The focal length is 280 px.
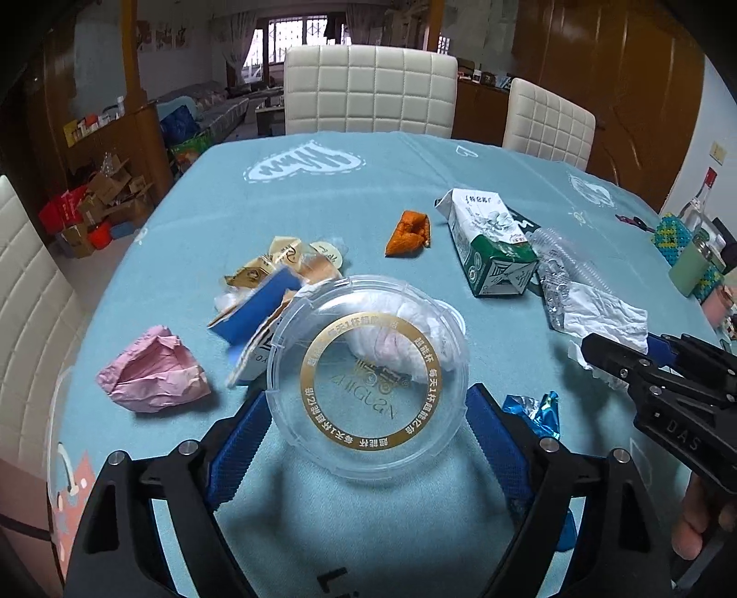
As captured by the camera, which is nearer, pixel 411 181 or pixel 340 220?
pixel 340 220

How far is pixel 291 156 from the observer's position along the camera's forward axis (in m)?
0.366

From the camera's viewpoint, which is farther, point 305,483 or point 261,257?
point 261,257

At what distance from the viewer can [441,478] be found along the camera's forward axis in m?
0.125

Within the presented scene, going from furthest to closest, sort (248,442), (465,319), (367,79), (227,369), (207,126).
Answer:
(207,126)
(367,79)
(465,319)
(227,369)
(248,442)

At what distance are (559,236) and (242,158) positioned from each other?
45.1 centimetres

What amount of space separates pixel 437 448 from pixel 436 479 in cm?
3.5

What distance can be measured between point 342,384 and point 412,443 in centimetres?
3.7

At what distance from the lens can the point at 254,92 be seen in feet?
11.725

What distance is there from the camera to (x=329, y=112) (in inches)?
19.97

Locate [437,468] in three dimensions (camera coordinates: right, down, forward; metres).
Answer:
(0.036, 0.081, 0.127)

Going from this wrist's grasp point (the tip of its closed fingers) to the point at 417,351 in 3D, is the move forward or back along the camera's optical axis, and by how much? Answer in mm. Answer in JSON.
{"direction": "back", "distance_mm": 22}

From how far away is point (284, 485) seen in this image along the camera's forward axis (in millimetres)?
117

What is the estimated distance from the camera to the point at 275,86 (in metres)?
3.854

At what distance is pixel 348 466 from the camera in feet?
0.330

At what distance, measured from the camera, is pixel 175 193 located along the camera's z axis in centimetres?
30.0

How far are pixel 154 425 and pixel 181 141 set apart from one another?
104.84 inches

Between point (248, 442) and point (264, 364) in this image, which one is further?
point (264, 364)

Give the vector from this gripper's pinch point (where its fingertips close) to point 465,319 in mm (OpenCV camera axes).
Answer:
(68, -30, 61)

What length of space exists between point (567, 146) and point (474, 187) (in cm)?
69.9

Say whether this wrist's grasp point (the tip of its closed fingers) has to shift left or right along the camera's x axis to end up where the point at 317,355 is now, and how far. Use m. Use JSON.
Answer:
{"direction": "left", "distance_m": 0.019}

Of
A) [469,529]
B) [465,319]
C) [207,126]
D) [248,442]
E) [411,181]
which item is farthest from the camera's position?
[207,126]

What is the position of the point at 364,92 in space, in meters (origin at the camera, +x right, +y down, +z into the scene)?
(-0.010, -0.487, 0.486)

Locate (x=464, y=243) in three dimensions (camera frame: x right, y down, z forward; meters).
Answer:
(0.076, -0.056, 0.213)

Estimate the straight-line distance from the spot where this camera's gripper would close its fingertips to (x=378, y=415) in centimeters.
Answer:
2.9

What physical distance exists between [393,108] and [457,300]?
55.5 cm

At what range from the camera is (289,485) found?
0.117 meters
